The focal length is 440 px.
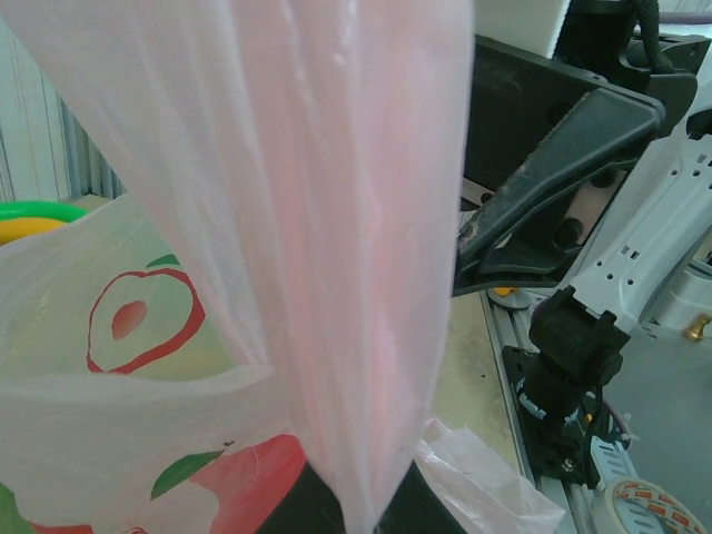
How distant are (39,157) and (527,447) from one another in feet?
2.66

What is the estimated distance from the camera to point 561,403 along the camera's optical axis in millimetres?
469

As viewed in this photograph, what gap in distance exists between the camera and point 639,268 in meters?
0.41

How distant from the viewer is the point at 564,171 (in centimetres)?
10.7

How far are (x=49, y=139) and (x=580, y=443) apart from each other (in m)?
0.87

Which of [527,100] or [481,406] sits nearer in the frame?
[527,100]

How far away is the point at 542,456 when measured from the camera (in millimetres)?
449

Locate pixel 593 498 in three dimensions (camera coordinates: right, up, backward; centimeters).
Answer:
(23.8, -23.1, -42.1)

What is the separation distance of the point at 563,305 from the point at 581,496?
18.9 centimetres

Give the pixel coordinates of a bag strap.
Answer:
(356, 335)

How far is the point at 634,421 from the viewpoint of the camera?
0.54 m

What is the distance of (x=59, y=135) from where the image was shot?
71.3 cm

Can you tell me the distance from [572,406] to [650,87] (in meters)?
0.38

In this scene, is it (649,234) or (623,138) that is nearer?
(623,138)

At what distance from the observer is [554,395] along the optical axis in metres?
0.47

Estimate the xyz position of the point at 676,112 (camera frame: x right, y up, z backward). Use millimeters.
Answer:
(153, 71, -201)

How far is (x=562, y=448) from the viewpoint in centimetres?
45.8

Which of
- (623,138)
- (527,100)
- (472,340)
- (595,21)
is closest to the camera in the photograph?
(623,138)
